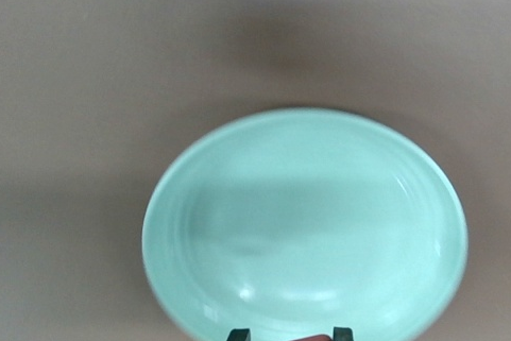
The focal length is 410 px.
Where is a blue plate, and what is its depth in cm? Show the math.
Pixel: (302, 222)
Endpoints: (144, 220), (466, 245)
Apparent size = √((466 − 144)² + (245 − 220)²) = 323 px
True size ≈ 19.1 cm
Depth = focal length × true size ÷ apparent size = 410 × 19.1 ÷ 323 = 24.2 cm
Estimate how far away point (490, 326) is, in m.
0.327
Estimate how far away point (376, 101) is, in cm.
23.2
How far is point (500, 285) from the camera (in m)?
0.305
